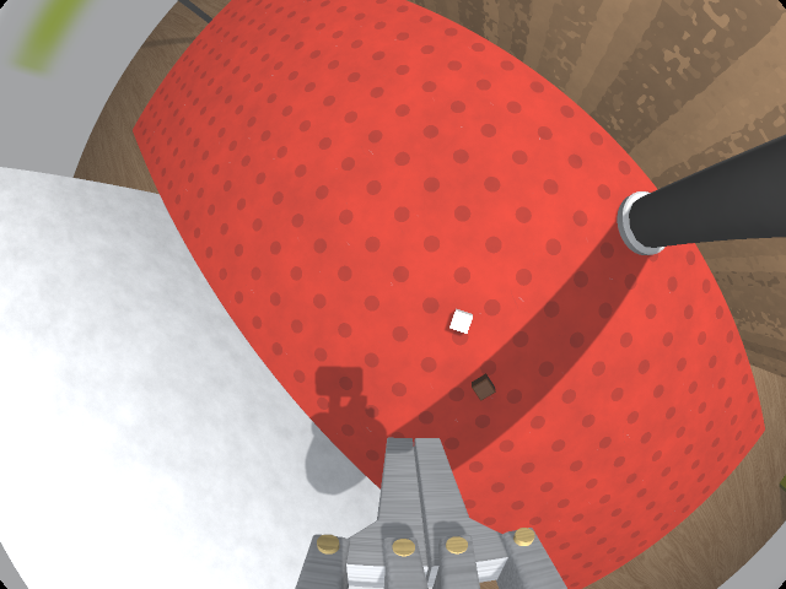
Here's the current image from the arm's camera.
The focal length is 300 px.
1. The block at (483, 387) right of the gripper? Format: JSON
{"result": true}
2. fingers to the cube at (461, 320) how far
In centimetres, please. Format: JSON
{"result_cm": 29.1}
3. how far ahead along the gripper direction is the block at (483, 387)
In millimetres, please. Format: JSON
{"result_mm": 268}
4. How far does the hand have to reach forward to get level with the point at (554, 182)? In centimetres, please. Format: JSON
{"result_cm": 27.6}
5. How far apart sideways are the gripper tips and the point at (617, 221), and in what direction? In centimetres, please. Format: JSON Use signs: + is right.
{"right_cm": 30.7}
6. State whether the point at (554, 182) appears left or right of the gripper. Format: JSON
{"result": "right"}
